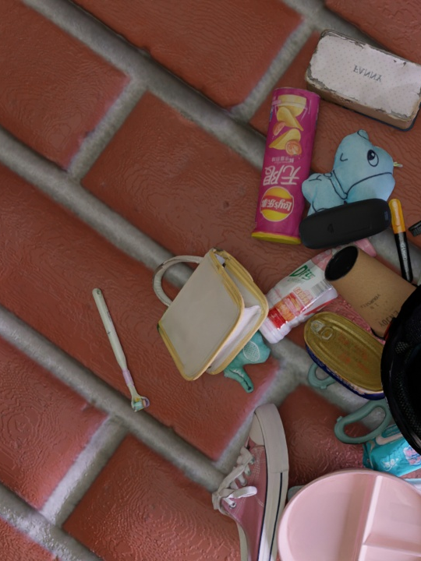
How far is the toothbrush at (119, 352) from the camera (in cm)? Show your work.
Opposite edges: (98, 288), (141, 410)
True size across the line of sight ≈ 19.0 cm
Size in the image = sqrt((141 - 98)^2 + (410 - 288)^2) = 129 px
Focal length ≈ 720 px
Distance from the camera = focal length * true size / size in the image = 720 * 19.0 / 129 = 106.0 cm
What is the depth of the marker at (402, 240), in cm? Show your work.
Opposite edges: (393, 198), (410, 282)
True size across the line of sight ≈ 12.3 cm
Size in the image = sqrt((410 - 393)^2 + (282 - 198)^2) = 86 px
Distance from the camera = focal length * true size / size in the image = 720 * 12.3 / 86 = 103.0 cm
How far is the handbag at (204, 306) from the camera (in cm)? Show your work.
Opposite edges: (212, 248), (212, 375)
True size across the line of sight ≈ 17.7 cm
Size in the image = 375 - 248 = 127 px
Distance from the camera = focal length * true size / size in the image = 720 * 17.7 / 127 = 100.3 cm
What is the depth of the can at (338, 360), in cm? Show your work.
Opposite edges: (303, 334), (382, 386)
True size across the line of sight ≈ 13.2 cm
Size in the image = sqrt((382 - 303)^2 + (386 - 334)^2) = 95 px
Distance from the camera = focal length * true size / size in the image = 720 * 13.2 / 95 = 100.0 cm
